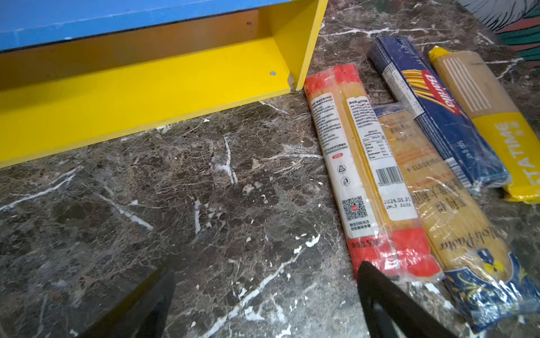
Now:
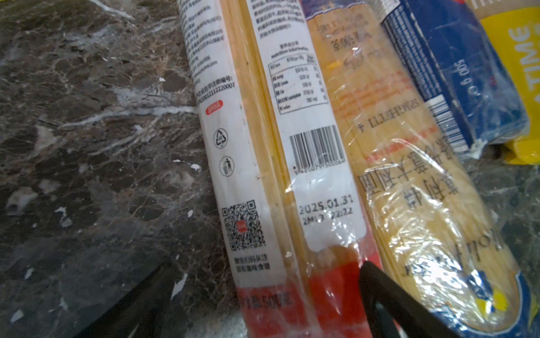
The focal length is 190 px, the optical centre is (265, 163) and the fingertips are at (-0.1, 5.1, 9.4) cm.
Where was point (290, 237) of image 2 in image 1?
[380, 213]
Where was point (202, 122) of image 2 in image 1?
[329, 161]
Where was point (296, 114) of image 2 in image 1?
[378, 160]
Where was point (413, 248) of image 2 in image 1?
[444, 234]
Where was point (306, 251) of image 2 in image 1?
[388, 220]
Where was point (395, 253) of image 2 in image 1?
[433, 237]
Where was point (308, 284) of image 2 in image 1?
[390, 235]
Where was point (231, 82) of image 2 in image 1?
[346, 146]
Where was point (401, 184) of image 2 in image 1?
[433, 199]
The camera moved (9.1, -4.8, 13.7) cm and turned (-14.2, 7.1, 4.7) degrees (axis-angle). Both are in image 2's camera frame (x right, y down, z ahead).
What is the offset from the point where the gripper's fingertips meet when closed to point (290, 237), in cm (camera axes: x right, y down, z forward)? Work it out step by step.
Same point in image 1: (380, 213)
Lens distortion: small
Without the rotation = (380, 213) rotated by (14.2, -7.1, -4.7) degrees = (349, 155)
Disparity in y = 155 - 237 = -82 px
Pixels from centre = 155 - 163 = -8 px
Depth = (focal length * move down - pixels from centre * move ahead) / disparity = (190 * (-4.8) - (-8) * 13.7) / (-82) = (-912 - (-109.6)) / (-82) = -802.4 / (-82) = 9.8 cm
Right of the camera: about 1.3 cm
Down from the camera: about 3.6 cm
Offset = (right, down, depth) - fingertips = (1.3, 3.6, 9.8) - (-0.1, 5.1, 9.4) = (1.4, -1.5, 0.4) cm
Would closing now pinch that exact spot? maybe
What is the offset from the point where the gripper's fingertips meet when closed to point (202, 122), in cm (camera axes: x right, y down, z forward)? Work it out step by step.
Same point in image 1: (329, 161)
Lens distortion: small
Without the rotation = (329, 161) rotated by (14.2, -7.1, -4.7) degrees = (303, 109)
Disparity in x = 303 - 202 = 101 px
Pixels from centre = 303 - 265 = 38 px
Depth = (focal length * move right - pixels from centre * move ahead) / disparity = (190 * 9.1 - 38 * 13.7) / 101 = (1729 - 520.6) / 101 = 1208.4 / 101 = 12.0 cm
Right of the camera: about -4.0 cm
Down from the camera: about -2.4 cm
Offset = (right, down, depth) - fingertips = (-4.0, -2.4, 12.0) - (-0.1, 5.1, 9.4) = (-3.9, -7.5, 2.6) cm
Would closing now pinch that exact spot? no
